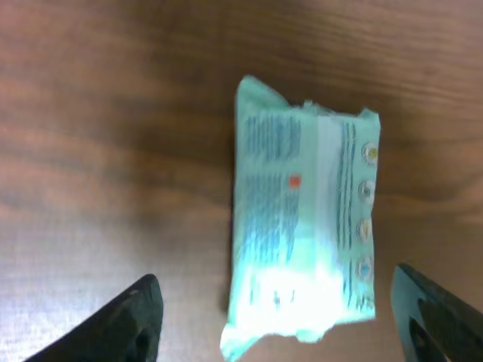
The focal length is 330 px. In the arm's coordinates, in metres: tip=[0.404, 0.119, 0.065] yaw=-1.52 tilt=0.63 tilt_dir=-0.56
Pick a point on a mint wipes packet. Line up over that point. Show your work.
Mint wipes packet: at (306, 146)
Spot straight below the gripper: (212, 260)
Offset right in the picture ≈ 0.033 m
Offset up in the picture ≈ 0.053 m
Picture right, in the arm's axes = (cos(yaw), sin(yaw)) = (cos(-1.52), sin(-1.52)) = (0.051, -0.999)
Picture up, in the arm's axes = (-sin(yaw), cos(yaw)) = (0.999, 0.051)
Move = offset right × picture right + offset up × picture up = 0.033 × (0.051, -0.999) + 0.053 × (0.999, 0.051) = (0.055, -0.030) m
New position = tip + move = (0.404, 0.119) + (0.055, -0.030) = (0.459, 0.089) m
Length of the move = √(0.055² + (-0.030)²) = 0.063 m
Lined up before moving (within 0.02 m)? 0.063 ≥ 0.02, so no
